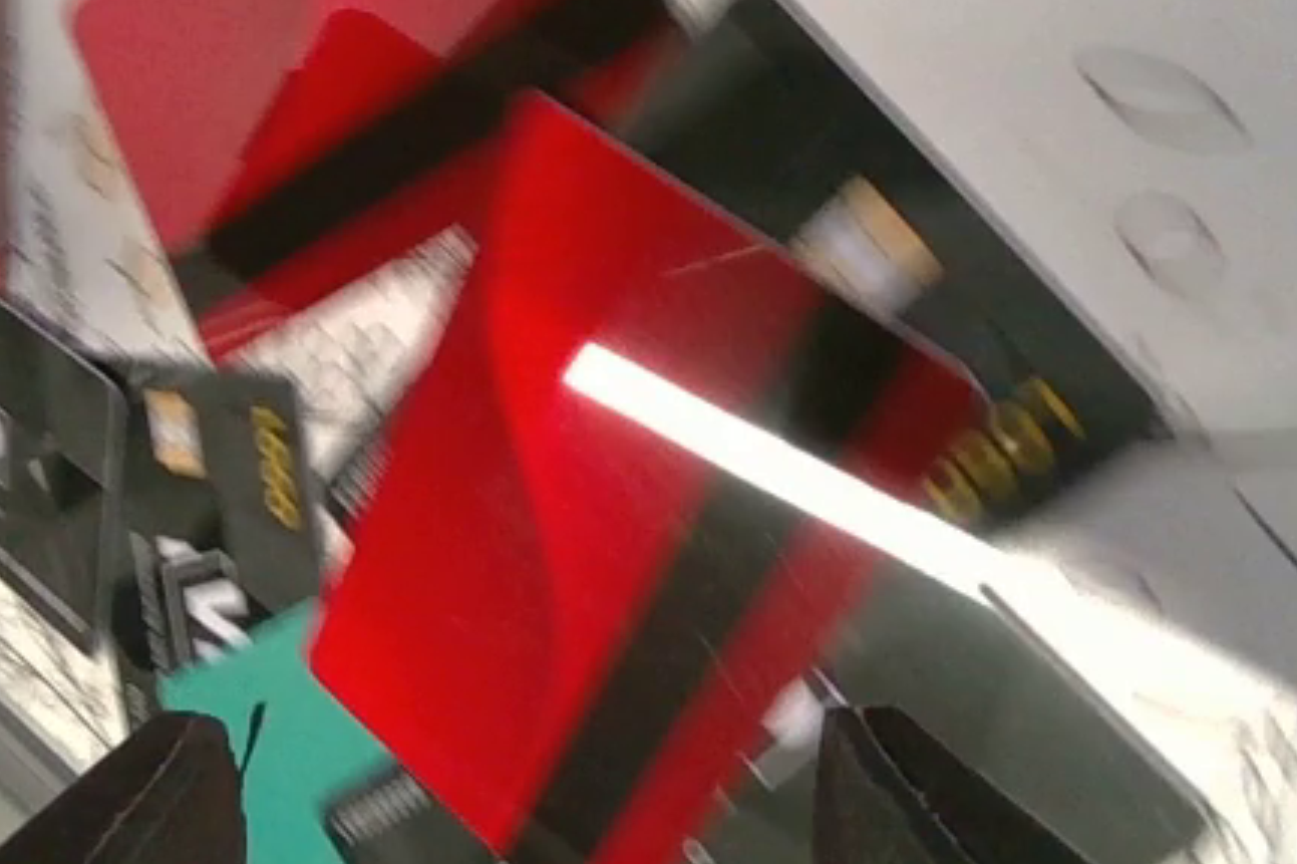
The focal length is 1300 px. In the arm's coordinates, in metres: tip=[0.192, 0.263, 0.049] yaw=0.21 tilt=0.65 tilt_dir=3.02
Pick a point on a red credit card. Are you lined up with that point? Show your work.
Red credit card: at (666, 413)
Where the gripper would land if lowered straight down: (795, 575)
Offset right in the picture ≈ -0.016 m
Offset up in the picture ≈ 0.014 m
Picture right, in the arm's axes = (cos(yaw), sin(yaw)) = (cos(0.21), sin(0.21)) = (0.978, 0.208)
Picture up, in the arm's axes = (-sin(yaw), cos(yaw)) = (-0.208, 0.978)
Move = offset right * picture right + offset up * picture up = -0.016 * (0.978, 0.208) + 0.014 * (-0.208, 0.978) = (-0.019, 0.010) m
Target = tip + move = (0.192, 0.263) + (-0.019, 0.010) = (0.173, 0.273) m
Length of the move = sqrt((-0.019)^2 + 0.010^2) = 0.021 m
Lined up (within 0.02 m)? 0.021 >= 0.02, so no
